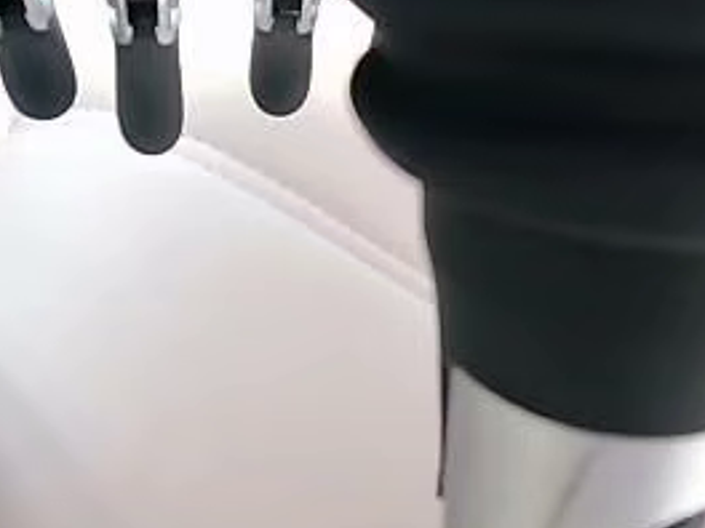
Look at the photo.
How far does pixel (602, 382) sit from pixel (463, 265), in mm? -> I get 14 mm.
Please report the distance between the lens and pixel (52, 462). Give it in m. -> About 0.240 m.
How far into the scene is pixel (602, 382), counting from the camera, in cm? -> Pixel (602, 382) sits about 6.4 cm away.
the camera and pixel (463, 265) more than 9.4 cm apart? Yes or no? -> No
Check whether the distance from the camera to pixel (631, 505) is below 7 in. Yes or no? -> Yes
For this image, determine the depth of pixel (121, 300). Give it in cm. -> Roughly 25.9 cm.
